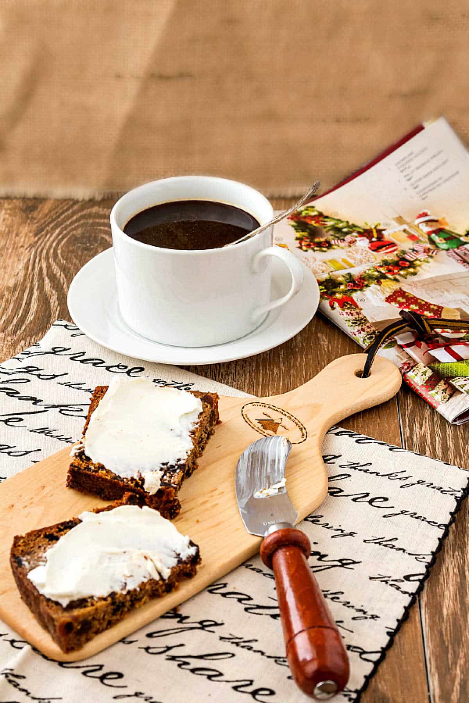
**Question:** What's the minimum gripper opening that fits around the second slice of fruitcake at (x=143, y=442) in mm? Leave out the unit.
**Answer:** 75

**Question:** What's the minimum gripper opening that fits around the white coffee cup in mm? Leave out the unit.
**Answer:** 104

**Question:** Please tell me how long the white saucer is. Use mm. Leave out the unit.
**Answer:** 151

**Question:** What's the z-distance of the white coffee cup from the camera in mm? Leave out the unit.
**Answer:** 640

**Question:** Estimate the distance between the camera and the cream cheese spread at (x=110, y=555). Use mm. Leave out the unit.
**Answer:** 510

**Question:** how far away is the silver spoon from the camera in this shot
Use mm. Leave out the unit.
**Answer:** 671

